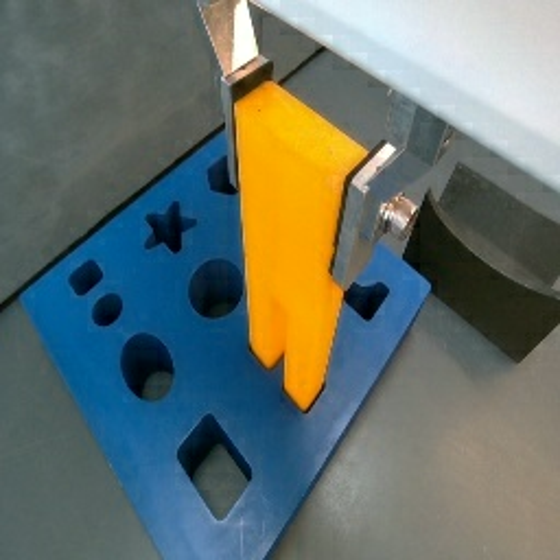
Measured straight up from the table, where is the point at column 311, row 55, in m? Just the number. 0.000
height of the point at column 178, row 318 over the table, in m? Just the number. 0.050
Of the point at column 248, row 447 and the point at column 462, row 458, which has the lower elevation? point at column 462, row 458
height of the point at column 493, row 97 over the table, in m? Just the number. 0.231
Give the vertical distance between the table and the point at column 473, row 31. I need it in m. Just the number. 0.236
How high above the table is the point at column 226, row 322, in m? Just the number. 0.050
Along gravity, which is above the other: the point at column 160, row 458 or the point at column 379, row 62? point at column 379, row 62
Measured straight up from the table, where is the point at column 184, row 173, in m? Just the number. 0.052
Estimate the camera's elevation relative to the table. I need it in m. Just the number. 0.267
